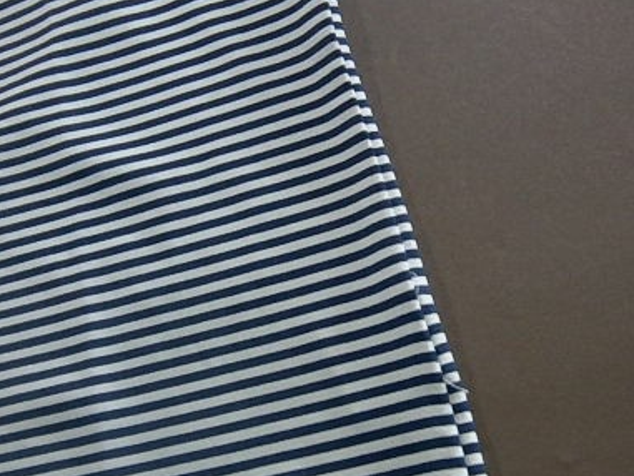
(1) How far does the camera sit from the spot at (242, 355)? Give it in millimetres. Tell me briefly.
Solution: 252 mm or so.
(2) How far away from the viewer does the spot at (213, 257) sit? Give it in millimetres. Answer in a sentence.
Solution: It's roughly 265 mm from the lens.
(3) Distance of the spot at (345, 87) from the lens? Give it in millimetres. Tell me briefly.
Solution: Around 269 mm.
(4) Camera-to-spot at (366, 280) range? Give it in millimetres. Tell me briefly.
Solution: Close to 245 mm.
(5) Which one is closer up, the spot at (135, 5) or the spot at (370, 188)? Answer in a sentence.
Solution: The spot at (370, 188) is in front.
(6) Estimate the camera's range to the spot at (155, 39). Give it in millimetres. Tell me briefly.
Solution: Depth: 300 mm.
